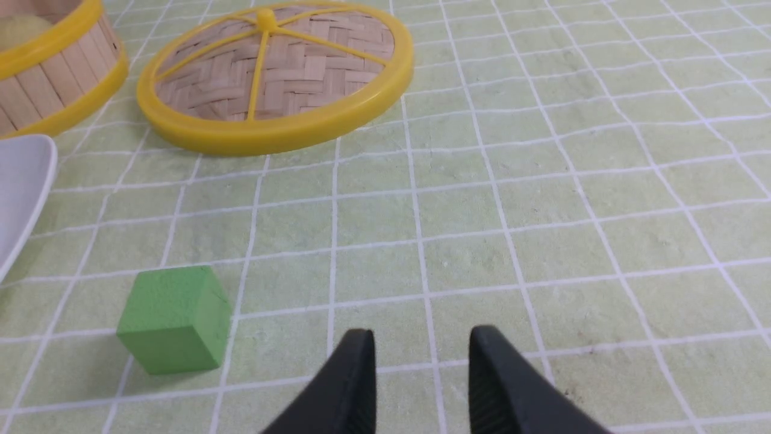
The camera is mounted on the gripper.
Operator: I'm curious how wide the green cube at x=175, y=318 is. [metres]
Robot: Approximately 0.051 m.
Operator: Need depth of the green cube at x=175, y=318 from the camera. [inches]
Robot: 9.3 in.
